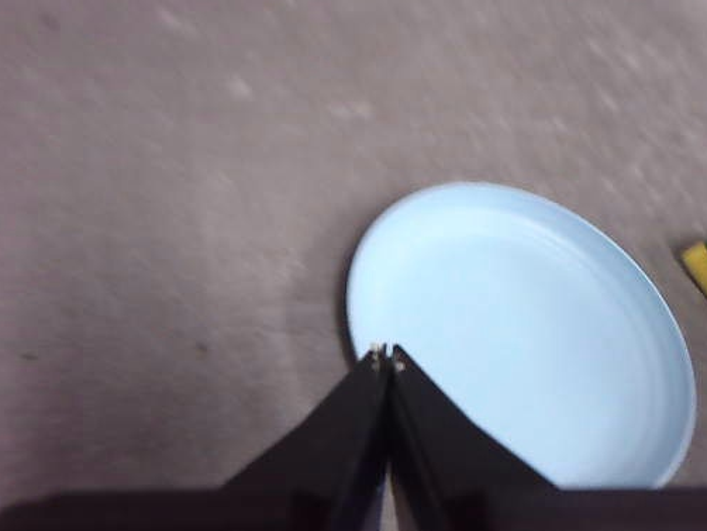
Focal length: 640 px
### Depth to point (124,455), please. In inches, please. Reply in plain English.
Somewhere near 11.3 inches.

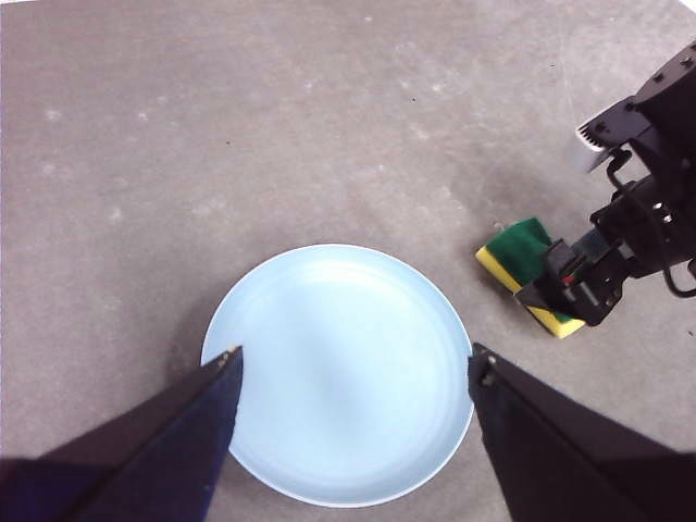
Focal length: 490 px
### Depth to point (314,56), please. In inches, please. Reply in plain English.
Somewhere near 24.1 inches.

